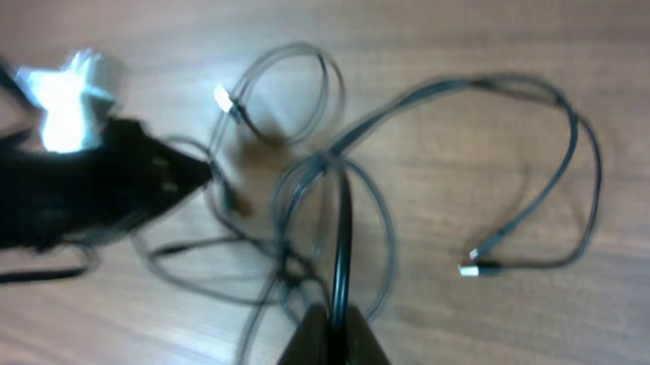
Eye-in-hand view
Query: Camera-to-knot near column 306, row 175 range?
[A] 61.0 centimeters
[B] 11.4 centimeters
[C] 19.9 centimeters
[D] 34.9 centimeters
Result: [D] 34.9 centimeters
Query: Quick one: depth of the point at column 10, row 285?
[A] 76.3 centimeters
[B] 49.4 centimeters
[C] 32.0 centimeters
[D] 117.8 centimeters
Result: [B] 49.4 centimeters
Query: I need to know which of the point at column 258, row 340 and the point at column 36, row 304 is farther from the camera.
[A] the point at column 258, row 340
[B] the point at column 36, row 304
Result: [B] the point at column 36, row 304
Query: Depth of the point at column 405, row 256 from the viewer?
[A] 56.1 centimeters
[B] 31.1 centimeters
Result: [B] 31.1 centimeters
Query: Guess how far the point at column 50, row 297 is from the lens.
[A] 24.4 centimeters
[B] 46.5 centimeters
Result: [B] 46.5 centimeters
